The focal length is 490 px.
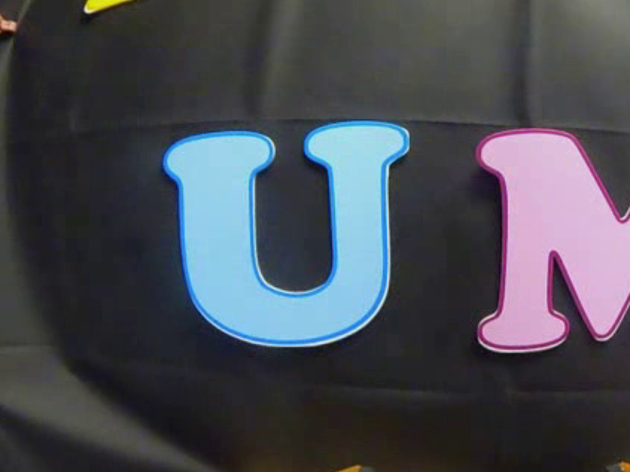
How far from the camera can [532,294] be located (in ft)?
1.778

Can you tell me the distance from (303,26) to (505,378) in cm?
62.3

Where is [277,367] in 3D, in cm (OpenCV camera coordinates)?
(-6.2, 20.6, 65.9)

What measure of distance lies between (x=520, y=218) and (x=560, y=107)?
17.0cm

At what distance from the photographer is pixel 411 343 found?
0.603 meters

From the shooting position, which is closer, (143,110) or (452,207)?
(452,207)

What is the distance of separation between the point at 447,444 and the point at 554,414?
167mm

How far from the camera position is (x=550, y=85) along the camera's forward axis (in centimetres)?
52.2

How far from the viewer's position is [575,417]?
0.553 meters

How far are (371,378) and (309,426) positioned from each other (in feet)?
0.475

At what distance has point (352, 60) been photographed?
1.972 feet

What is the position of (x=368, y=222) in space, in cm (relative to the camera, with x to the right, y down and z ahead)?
(6.6, -1.9, 59.1)

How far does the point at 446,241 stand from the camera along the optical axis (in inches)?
22.48

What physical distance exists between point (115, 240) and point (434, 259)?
1.585 ft

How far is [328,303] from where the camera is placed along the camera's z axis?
0.610 meters

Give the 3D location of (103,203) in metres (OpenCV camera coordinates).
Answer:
(-0.345, -0.061, 0.709)

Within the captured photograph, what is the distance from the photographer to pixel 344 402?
0.647 meters

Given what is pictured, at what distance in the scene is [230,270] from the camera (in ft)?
2.109

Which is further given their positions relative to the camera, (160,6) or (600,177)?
(160,6)

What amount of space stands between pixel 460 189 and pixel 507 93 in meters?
0.154
